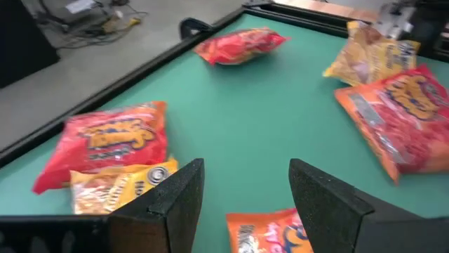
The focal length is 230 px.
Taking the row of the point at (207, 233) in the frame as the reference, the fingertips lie above it.
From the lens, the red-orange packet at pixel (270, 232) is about 193 millimetres away.
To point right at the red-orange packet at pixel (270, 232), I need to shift 27 millimetres to the right and 93 millimetres down.
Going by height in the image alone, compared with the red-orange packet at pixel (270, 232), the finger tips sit higher.
